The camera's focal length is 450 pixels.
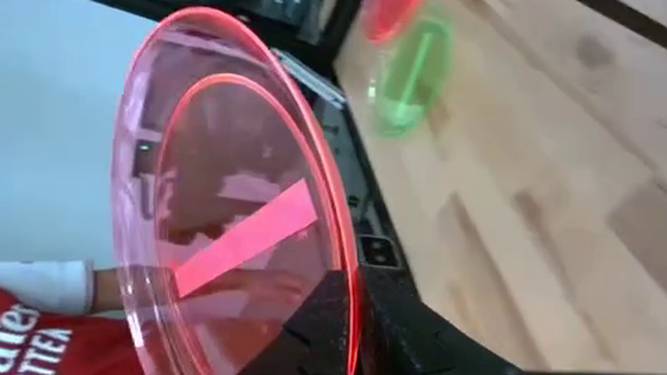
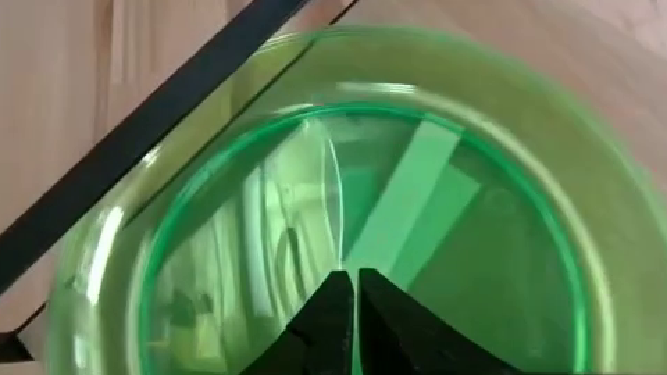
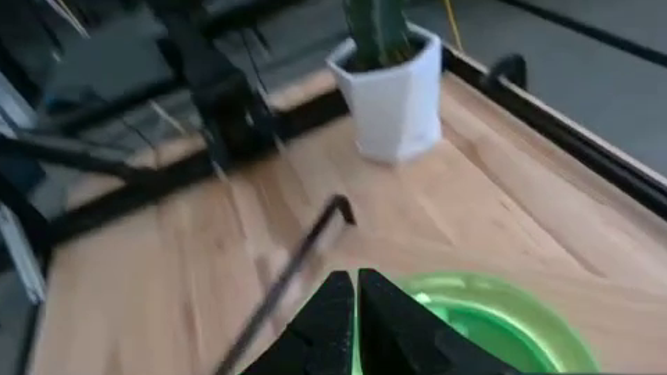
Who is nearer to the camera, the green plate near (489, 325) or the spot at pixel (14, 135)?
The green plate near (489, 325) is nearer the lens.
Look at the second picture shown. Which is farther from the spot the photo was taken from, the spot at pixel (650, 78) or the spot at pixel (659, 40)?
The spot at pixel (659, 40) is farther.
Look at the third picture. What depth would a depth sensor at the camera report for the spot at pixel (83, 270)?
66.6 cm or so.
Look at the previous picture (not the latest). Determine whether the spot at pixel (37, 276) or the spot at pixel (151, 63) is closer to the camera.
The spot at pixel (37, 276) is closer to the camera.
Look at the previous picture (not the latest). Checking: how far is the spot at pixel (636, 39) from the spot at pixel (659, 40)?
1.4 cm
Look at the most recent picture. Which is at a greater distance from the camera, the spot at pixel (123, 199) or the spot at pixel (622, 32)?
I'd go with the spot at pixel (622, 32).
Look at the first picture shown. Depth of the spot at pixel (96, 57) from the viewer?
It's 310.8 cm away.
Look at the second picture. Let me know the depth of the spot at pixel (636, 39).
Somewhere near 32.0 cm.
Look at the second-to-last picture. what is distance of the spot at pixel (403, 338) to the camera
The depth is 7.0 cm.
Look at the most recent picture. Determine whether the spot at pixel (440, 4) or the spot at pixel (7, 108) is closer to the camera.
The spot at pixel (7, 108), I think.
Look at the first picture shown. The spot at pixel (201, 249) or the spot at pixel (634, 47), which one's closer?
Should be the spot at pixel (201, 249).
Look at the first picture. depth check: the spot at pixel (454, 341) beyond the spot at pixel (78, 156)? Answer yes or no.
no
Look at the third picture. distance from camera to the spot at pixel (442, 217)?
I'd estimate 54.7 cm.
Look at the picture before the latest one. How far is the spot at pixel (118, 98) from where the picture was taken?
Looks like 32.1 cm.
